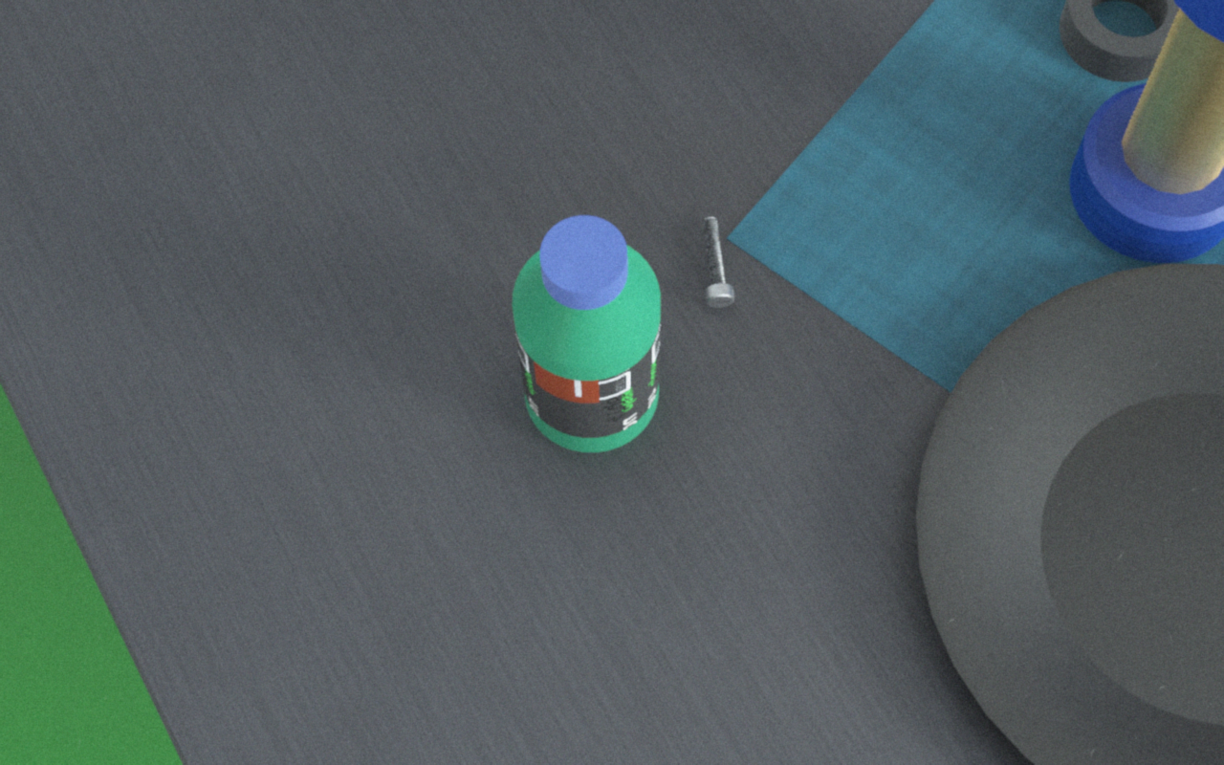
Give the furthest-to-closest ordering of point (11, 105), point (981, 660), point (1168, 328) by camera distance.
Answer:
point (11, 105), point (1168, 328), point (981, 660)

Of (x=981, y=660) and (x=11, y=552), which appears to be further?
(x=11, y=552)

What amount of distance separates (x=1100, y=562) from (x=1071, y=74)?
0.725ft

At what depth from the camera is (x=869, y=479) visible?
737 mm

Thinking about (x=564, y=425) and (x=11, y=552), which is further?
(x=11, y=552)

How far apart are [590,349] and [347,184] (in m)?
0.180

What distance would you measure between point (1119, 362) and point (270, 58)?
379 mm

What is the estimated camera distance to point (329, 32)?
82.6cm

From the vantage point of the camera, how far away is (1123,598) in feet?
2.333

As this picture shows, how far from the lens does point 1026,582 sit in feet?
2.333

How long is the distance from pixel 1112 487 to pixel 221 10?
42.9 centimetres

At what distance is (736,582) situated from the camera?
72.1 cm

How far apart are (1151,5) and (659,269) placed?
9.67 inches

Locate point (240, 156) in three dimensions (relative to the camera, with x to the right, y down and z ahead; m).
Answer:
(-0.157, -0.095, 0.801)

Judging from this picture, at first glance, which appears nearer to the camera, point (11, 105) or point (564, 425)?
point (564, 425)

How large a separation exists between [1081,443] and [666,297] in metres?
0.174

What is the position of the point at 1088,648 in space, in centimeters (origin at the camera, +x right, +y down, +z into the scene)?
(17.7, 9.9, 70.3)

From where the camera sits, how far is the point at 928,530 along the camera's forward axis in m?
0.707

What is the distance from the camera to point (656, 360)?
708 millimetres

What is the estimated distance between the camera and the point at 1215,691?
2.284 feet

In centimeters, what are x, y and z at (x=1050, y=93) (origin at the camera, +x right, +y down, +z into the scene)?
(18.6, -12.3, 80.7)

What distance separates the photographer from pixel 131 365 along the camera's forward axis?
29.98 inches

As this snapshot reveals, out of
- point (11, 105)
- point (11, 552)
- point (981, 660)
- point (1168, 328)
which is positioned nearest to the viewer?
point (981, 660)
